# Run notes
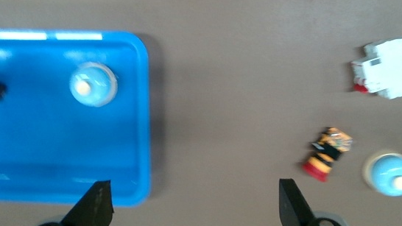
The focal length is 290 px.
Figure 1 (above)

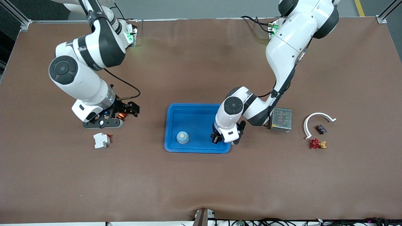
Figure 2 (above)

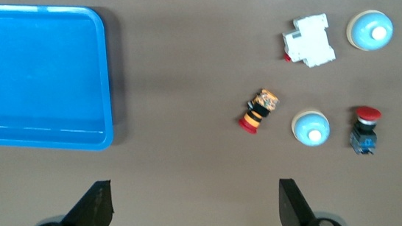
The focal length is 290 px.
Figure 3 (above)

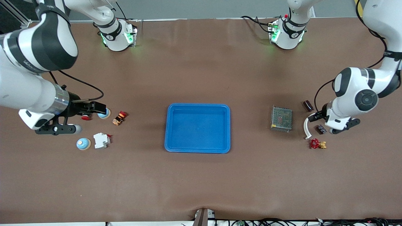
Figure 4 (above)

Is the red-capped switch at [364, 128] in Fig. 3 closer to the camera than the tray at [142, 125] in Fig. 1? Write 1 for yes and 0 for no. 0
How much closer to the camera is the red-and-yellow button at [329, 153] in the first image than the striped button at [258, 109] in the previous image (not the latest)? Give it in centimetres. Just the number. 8.3
